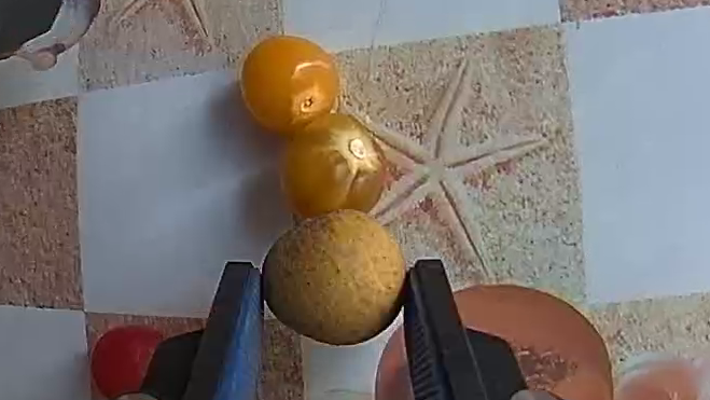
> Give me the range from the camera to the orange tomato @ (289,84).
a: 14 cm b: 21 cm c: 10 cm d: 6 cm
a: 14 cm
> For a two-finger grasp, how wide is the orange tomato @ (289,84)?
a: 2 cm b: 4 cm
a: 2 cm
